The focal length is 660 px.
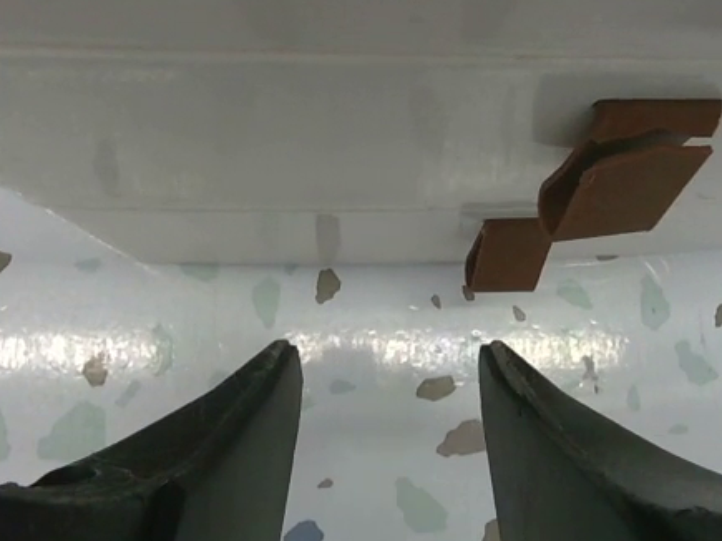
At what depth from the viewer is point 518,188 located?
144mm

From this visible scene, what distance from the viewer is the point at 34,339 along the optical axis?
0.224m

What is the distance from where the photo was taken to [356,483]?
220 millimetres

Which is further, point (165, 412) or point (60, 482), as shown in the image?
point (165, 412)

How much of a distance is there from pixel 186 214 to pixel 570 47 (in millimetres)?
108

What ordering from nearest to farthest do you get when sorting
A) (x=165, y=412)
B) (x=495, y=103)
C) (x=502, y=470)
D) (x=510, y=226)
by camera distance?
(x=495, y=103), (x=502, y=470), (x=510, y=226), (x=165, y=412)

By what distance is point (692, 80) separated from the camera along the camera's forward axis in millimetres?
93

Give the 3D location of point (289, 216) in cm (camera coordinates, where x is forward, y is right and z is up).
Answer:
(16.7, -1.8, 1.4)

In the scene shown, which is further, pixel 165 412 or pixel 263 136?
pixel 165 412

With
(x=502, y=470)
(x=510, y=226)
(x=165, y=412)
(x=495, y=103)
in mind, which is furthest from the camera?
(x=165, y=412)

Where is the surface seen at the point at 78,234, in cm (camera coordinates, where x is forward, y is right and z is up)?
(23.1, -9.8, 1.2)

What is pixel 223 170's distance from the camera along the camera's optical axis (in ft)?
0.433

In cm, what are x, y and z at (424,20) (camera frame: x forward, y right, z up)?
(8.0, 0.8, 3.1)

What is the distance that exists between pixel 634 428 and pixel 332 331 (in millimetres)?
113

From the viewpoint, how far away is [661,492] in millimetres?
65

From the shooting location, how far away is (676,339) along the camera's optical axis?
232mm

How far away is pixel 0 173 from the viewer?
0.436ft

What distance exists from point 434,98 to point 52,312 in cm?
17.6

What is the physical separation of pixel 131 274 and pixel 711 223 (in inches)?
7.38

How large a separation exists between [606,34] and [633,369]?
0.175 metres

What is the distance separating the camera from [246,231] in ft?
0.602

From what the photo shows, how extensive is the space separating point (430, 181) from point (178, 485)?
8.7 centimetres

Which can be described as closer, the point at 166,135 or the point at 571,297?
the point at 166,135
